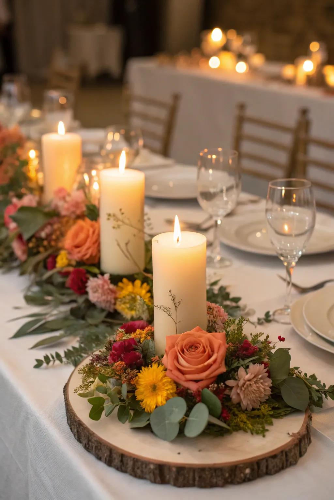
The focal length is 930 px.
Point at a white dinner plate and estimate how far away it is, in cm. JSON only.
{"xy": [172, 182], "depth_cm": 221.2}
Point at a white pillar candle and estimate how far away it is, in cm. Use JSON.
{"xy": [179, 283], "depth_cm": 121.1}
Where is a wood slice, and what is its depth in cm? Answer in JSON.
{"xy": [188, 451], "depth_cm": 111.6}
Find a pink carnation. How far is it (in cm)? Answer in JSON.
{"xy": [102, 292], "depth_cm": 145.1}
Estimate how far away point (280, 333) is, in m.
1.43
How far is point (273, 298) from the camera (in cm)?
155.5
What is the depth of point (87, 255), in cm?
152.3
